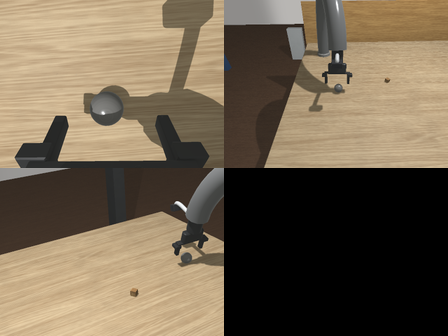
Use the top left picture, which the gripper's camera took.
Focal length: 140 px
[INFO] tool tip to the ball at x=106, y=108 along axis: 0.01m
